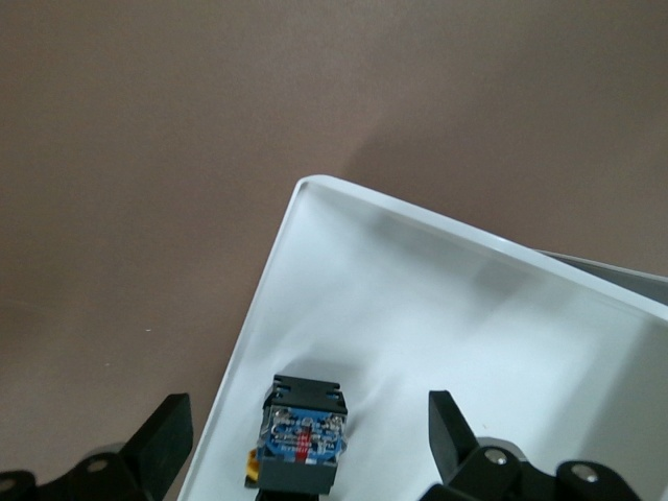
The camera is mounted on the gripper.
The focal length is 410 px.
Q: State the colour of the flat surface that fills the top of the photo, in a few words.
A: Brown
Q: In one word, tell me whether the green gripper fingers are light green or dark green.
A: Black
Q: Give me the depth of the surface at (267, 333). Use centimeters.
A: 18.4
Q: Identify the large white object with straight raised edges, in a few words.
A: A tray
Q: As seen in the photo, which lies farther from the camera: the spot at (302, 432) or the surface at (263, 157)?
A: surface at (263, 157)
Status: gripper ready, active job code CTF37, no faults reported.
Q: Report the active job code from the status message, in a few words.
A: CTF37
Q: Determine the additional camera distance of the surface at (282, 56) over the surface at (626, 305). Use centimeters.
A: 6.0
